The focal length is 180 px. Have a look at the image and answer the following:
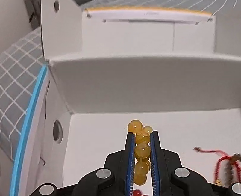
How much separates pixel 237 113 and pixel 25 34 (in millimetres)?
986

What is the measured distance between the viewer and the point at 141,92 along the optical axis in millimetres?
269

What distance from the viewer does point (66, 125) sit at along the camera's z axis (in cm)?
28.6

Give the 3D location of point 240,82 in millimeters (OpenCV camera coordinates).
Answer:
(185, -25, 242)

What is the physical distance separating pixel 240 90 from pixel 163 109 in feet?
0.446

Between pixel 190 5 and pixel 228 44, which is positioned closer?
pixel 228 44

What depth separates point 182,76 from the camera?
9.42 inches

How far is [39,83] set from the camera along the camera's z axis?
7.90 inches

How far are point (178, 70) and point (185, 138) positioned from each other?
113mm

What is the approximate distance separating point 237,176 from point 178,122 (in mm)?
134

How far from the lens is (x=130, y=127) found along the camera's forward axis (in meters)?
0.128

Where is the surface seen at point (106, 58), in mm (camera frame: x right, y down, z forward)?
(-17, -48, 219)

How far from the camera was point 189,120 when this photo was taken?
294 mm

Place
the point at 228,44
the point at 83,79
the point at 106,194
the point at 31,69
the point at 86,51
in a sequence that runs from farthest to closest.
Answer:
1. the point at 86,51
2. the point at 31,69
3. the point at 228,44
4. the point at 83,79
5. the point at 106,194

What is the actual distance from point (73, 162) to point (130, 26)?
1.071 feet

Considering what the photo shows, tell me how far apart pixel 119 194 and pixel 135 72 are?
18.5 centimetres

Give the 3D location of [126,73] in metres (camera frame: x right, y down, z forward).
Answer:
(0.008, -0.032, 0.238)

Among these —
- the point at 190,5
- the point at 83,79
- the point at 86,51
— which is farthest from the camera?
the point at 190,5

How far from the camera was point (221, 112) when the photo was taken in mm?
297

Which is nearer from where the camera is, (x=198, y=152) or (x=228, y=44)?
(x=198, y=152)

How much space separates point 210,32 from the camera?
1.353 feet

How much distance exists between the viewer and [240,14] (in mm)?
290

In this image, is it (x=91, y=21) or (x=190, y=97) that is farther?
(x=91, y=21)
